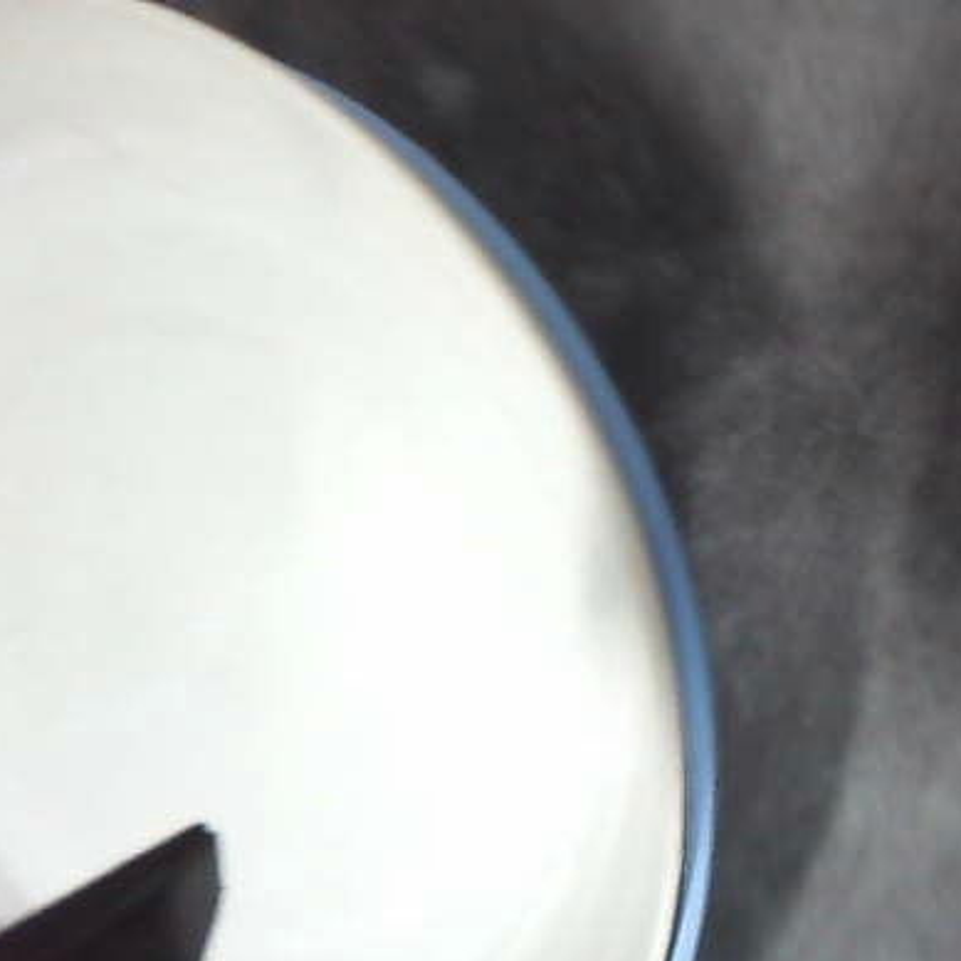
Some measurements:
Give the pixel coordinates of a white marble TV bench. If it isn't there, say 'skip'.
skip
Point to the white plate, then give the depth in mm. If it isn't there, say 'skip'.
(213, 569), 192 mm
